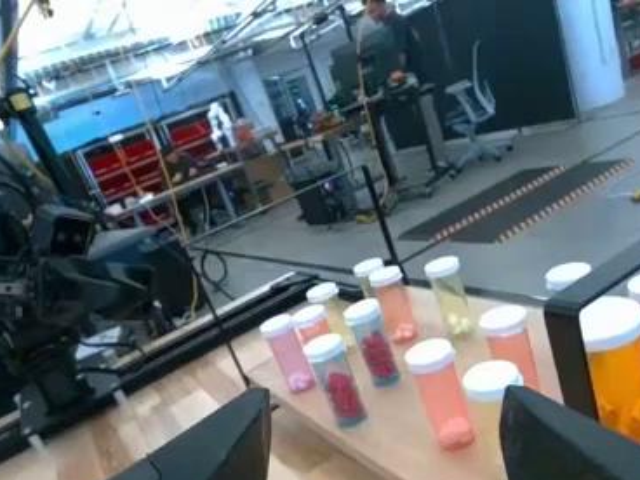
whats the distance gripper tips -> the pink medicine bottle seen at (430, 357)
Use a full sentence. The gap between the jaw tips and the pink medicine bottle seen at (430, 357) is about 19.3 cm.
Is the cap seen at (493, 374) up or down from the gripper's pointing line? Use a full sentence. In the tool frame, pointing straight at the cap seen at (493, 374) requires the gripper to move down.
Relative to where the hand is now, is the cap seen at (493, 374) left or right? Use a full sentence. With the gripper as reference, the cap seen at (493, 374) sits to the right.
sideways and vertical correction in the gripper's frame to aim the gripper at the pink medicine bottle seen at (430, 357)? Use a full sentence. The in-plane displacement from the gripper axis to the pink medicine bottle seen at (430, 357) amounts to 4.3 cm to the right and 7.1 cm down.
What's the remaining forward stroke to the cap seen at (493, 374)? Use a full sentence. To be level with the cap seen at (493, 374), the gripper must still advance 12.8 cm.
